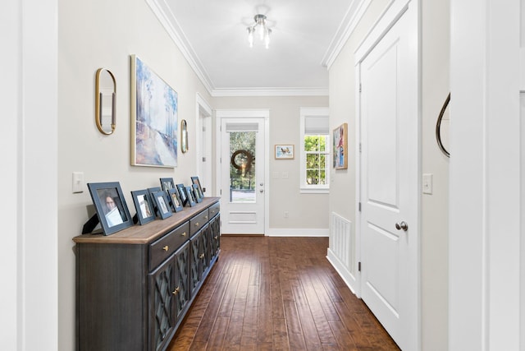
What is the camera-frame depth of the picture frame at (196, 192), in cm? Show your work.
Edges: (193, 184), (199, 202)
Physical size parallel to the image plane ≈ 23.7 cm
Apparent size = √((199 - 193)² + (202 - 184)²) = 19 px
Focal length ≈ 270 px
Depth = focal length · physical size / apparent size = 270 · 23.7 / 19 = 336.8 cm
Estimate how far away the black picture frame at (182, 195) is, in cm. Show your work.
Edges: (179, 183), (185, 205)
Physical size parallel to the image plane ≈ 24.2 cm
Apparent size = √((185 - 179)² + (205 - 183)²) = 23 px
Depth = focal length · physical size / apparent size = 270 · 24.2 / 23 = 284.1 cm
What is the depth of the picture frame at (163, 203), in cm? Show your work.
Edges: (157, 191), (166, 218)
Physical size parallel to the image plane ≈ 22.0 cm
Apparent size = √((166 - 157)² + (218 - 191)²) = 28 px
Depth = focal length · physical size / apparent size = 270 · 22.0 / 28 = 212.1 cm
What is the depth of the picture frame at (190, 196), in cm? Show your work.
Edges: (189, 186), (190, 207)
Physical size parallel to the image plane ≈ 22.3 cm
Apparent size = √((190 - 189)² + (207 - 186)²) = 21 px
Depth = focal length · physical size / apparent size = 270 · 22.3 / 21 = 286.7 cm
